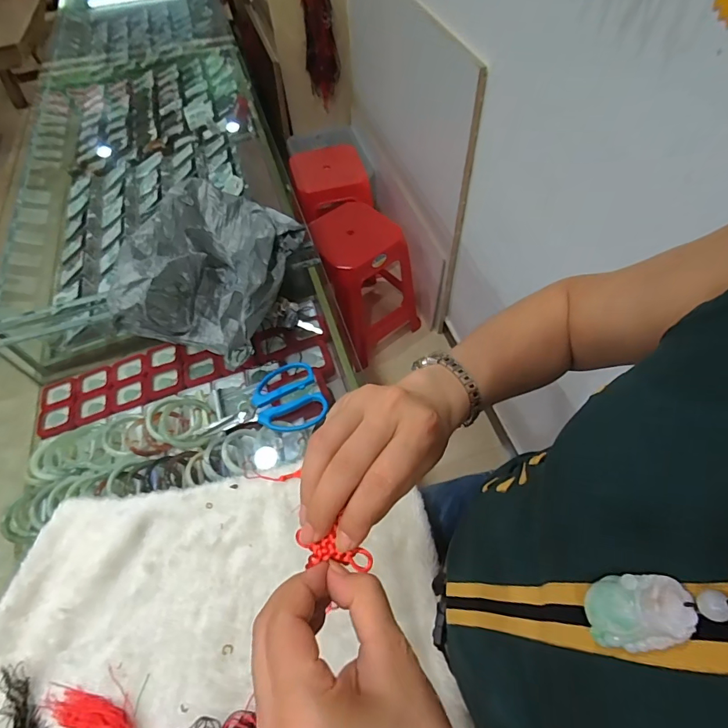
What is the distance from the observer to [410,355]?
1762mm

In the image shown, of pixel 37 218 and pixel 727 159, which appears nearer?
pixel 727 159

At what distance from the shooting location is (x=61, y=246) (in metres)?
1.024

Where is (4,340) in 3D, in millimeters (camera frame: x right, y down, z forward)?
(-594, -40, 716)

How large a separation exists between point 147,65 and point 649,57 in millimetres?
1533

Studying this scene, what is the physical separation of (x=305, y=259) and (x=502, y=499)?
0.566m

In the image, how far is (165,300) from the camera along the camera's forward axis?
2.372 feet

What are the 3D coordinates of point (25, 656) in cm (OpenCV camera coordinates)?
(-34.9, 30.2, 44.8)

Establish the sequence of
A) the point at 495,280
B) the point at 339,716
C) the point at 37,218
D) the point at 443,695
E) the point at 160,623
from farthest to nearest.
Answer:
the point at 495,280, the point at 37,218, the point at 160,623, the point at 443,695, the point at 339,716

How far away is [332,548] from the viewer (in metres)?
0.238

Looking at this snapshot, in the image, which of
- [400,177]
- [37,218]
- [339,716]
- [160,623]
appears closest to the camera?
[339,716]

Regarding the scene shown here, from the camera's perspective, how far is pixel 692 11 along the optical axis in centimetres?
58.5

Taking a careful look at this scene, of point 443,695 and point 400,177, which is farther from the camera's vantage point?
point 400,177

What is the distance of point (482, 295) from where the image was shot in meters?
1.359

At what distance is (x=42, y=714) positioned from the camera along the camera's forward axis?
0.423 metres

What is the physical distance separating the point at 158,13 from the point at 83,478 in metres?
1.869

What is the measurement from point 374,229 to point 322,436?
1.309m

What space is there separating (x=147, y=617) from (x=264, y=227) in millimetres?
601

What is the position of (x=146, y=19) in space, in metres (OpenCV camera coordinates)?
(-0.836, -1.324, 1.654)

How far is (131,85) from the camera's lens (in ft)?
4.649

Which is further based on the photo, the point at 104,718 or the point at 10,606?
the point at 10,606

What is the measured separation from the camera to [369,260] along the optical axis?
4.563ft

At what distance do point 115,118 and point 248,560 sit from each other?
55.00 inches
